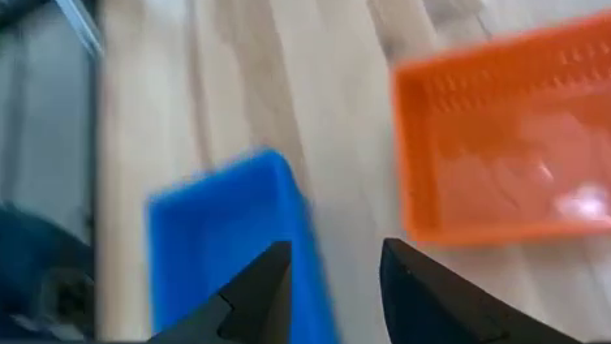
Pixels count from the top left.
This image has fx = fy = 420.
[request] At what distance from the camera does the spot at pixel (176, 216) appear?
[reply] 33.2 cm
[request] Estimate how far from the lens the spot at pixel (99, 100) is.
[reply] 50.7 cm
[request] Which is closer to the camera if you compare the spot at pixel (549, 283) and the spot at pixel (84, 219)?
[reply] the spot at pixel (549, 283)
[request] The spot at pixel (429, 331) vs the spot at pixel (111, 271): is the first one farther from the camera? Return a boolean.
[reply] false
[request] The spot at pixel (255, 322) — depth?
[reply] 6.4 cm
